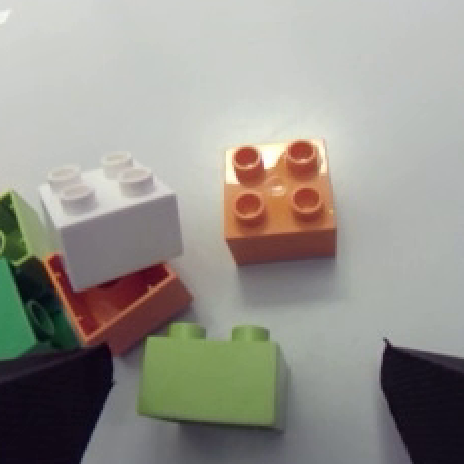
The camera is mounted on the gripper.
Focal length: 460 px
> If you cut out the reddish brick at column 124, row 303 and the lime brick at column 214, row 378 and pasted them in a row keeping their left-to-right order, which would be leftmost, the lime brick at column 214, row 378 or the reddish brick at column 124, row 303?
the reddish brick
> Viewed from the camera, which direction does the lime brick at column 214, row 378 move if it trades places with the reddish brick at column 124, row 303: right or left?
left
